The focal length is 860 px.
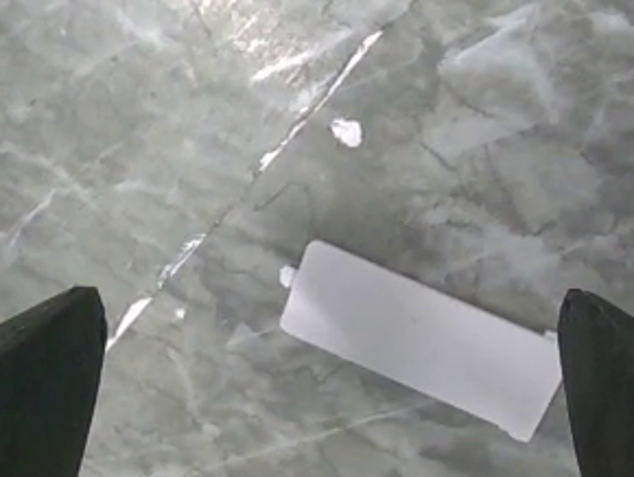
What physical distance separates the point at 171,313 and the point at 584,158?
102 millimetres

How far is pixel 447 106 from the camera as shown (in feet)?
0.57

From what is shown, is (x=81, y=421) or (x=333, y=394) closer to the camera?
(x=81, y=421)

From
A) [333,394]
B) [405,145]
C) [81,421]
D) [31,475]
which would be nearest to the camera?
[31,475]

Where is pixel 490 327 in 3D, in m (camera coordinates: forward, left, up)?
(0.187, -0.038, -0.019)

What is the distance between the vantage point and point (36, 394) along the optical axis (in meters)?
0.12

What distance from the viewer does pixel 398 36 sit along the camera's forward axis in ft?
0.56

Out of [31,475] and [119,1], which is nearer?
[31,475]

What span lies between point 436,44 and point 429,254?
0.147ft

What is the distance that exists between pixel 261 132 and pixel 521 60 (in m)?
0.06

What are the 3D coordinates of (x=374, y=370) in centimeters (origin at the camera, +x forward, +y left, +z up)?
(19.9, -1.3, -3.0)

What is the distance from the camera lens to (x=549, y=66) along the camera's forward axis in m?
0.17

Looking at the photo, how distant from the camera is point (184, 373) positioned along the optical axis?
0.21 metres

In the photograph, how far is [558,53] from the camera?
0.16 meters

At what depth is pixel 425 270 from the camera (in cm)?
18.7

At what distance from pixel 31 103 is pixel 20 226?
31 millimetres

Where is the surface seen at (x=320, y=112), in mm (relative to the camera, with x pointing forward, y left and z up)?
(181, -1, 27)

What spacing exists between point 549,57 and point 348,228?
0.06 metres

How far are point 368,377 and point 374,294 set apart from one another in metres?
0.02

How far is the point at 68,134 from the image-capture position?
199 mm

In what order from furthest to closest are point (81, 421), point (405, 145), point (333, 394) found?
point (333, 394) > point (405, 145) > point (81, 421)

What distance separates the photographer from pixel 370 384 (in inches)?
7.88

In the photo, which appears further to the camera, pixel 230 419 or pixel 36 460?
pixel 230 419
